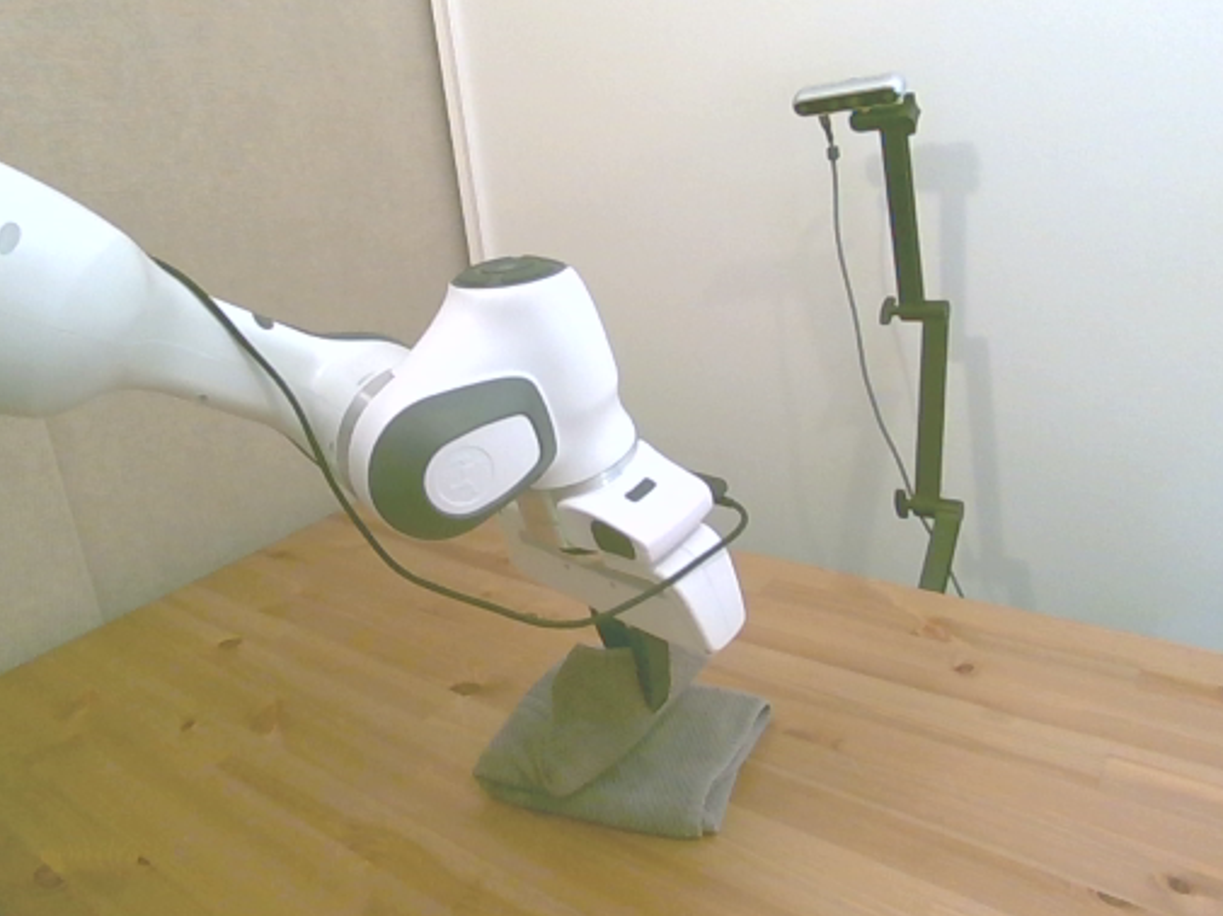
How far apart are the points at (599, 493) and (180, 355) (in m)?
0.254
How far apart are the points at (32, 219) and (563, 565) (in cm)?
40.0
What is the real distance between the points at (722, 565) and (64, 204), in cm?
39.9
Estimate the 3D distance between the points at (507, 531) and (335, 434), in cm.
18.8
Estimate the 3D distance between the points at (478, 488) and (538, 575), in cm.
19.8
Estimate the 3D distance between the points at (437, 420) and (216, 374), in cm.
14.4
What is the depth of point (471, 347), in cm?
53.0
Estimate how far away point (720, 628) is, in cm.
57.5
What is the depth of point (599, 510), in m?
0.573
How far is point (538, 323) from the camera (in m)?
0.537
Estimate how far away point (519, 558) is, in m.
0.708
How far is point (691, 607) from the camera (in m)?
0.565
